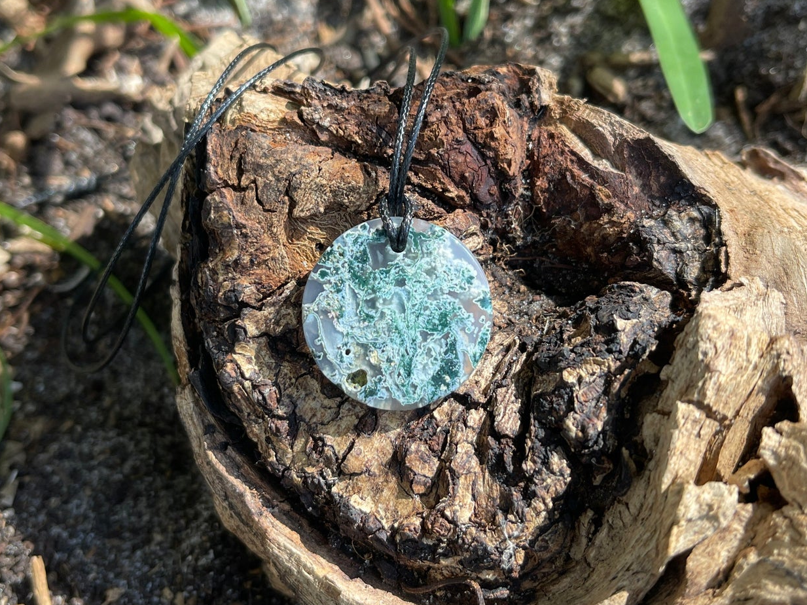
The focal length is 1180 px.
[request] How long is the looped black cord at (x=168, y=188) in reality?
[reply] About 2.5 inches, I think.
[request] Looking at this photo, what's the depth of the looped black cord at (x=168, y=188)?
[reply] Somewhere near 8.1 inches.
